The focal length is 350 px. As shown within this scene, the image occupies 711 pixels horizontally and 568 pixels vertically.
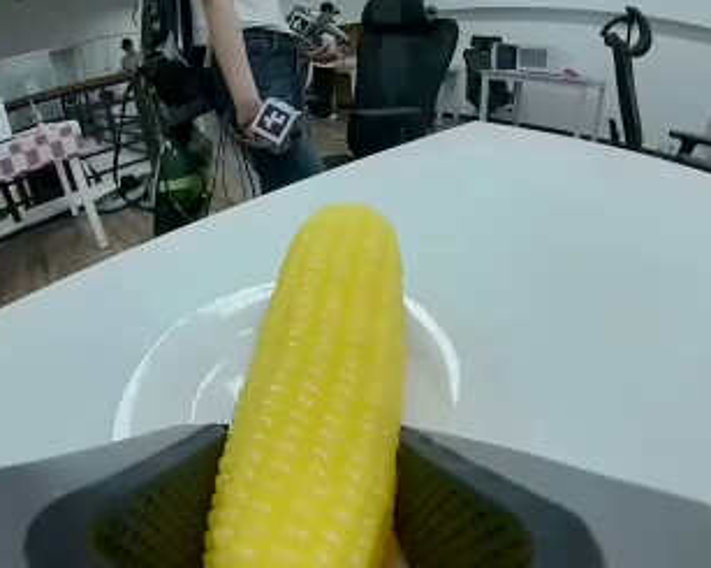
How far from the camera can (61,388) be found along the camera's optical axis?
0.487 feet

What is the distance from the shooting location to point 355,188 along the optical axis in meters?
0.351

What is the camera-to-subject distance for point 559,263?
23.2 cm

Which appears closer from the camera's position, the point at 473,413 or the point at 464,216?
the point at 473,413

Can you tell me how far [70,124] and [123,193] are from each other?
102.8 cm

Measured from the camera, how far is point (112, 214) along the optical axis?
236.8 cm

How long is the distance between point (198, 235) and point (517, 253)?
10.03 inches

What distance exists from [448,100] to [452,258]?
5116mm

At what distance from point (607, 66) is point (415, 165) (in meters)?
4.425

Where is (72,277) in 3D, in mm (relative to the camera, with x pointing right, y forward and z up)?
(-227, 231, 3)

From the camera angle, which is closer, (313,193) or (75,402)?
(75,402)

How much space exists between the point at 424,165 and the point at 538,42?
456.4 centimetres

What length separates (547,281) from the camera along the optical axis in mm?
216

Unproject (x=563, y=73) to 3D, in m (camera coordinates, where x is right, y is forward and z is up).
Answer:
(1.906, 2.627, 1.829)

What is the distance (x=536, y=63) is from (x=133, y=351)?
3758 millimetres

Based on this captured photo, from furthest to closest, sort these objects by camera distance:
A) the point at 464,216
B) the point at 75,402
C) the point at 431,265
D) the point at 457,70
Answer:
the point at 457,70, the point at 464,216, the point at 431,265, the point at 75,402

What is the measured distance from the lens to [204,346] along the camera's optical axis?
17.2cm

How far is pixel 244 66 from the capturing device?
622 mm

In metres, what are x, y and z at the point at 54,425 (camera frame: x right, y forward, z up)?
(-0.145, 0.131, -0.073)

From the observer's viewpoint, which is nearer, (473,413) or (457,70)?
(473,413)

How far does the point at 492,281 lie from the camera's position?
219mm

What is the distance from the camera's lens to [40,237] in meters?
2.081

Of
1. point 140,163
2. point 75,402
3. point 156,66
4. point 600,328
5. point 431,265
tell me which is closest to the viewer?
point 75,402
